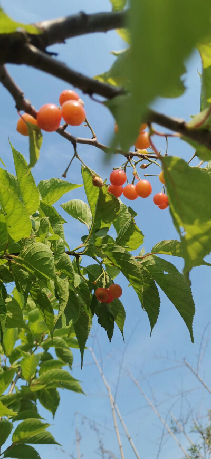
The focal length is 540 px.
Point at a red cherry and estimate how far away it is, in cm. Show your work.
Pixel: (49, 117)
Edge pixels: (47, 132), (50, 103)
Apparent span = √((50 − 47)² + (132 − 103)²) = 29 px
Real span ≈ 1.3 cm
Depth = focal length × real span / apparent span = 540 × 1.3 / 29 = 24.2 cm
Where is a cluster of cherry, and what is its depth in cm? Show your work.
Pixel: (56, 114)
Edge pixels: (17, 128), (83, 104)
Apparent span = √((83 − 17)² + (128 − 104)²) = 70 px
Real span ≈ 3.4 cm
Depth = focal length × real span / apparent span = 540 × 3.4 / 70 = 26.2 cm
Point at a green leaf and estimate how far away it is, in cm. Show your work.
Pixel: (172, 287)
Edge pixels: (152, 255), (192, 342)
Apparent span = √((192 − 152)² + (342 − 255)²) = 96 px
Real span ≈ 8.2 cm
Depth = focal length × real span / apparent span = 540 × 8.2 / 96 = 46.1 cm
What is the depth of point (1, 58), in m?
0.193
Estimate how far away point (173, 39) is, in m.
0.141
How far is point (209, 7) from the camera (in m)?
0.142
